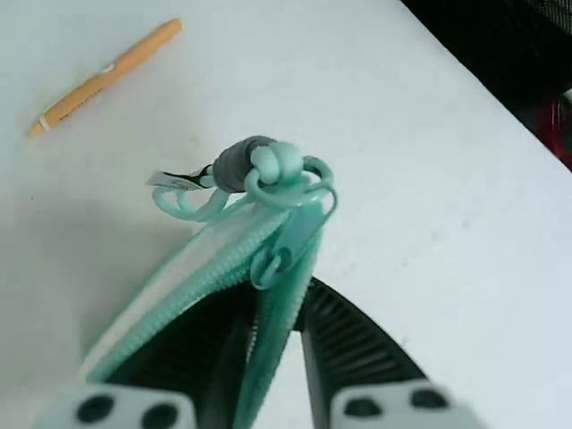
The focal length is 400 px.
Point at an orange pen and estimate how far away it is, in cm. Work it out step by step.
Location: (108, 76)
Endpoints: (28, 134), (182, 21)
Size in the image = √((182 − 28)² + (134 − 21)²) = 191 px
Actual size ≈ 13.8 cm
Depth = focal length × actual size / size in the image = 400 × 13.8 / 191 = 28.9 cm
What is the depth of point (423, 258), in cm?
34.1
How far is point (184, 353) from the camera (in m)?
0.092
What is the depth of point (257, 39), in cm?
32.9
